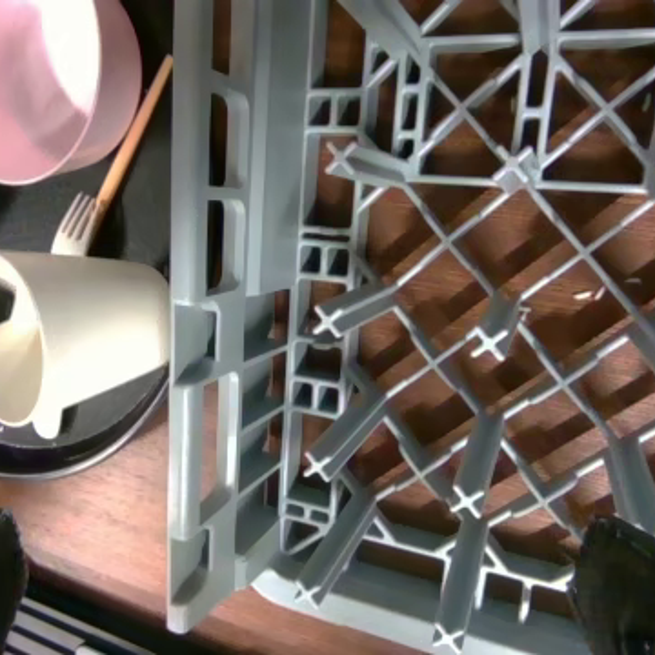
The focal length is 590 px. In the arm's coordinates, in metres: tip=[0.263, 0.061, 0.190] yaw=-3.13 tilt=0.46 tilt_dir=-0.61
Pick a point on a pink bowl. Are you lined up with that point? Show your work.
Pink bowl: pixel (20, 82)
Spot straight below the gripper: (453, 345)
Error right in the picture ≈ -0.250 m
Error up in the picture ≈ 0.133 m
Picture right, in the arm's axes = (cos(yaw), sin(yaw)) = (cos(-3.13), sin(-3.13)) = (-1.000, -0.012)
Picture up, in the arm's axes = (-sin(yaw), cos(yaw)) = (0.012, -1.000)
Move = error right × picture right + error up × picture up = -0.250 × (-1.000, -0.012) + 0.133 × (0.012, -1.000) = (0.252, -0.130) m
Goal = tip + move = (0.263, 0.061) + (0.252, -0.130) = (0.515, -0.069) m
Length of the move = √(0.252² + (-0.130)²) = 0.284 m
Lined up (within 0.02 m)? 0.284 ≥ 0.02, so no
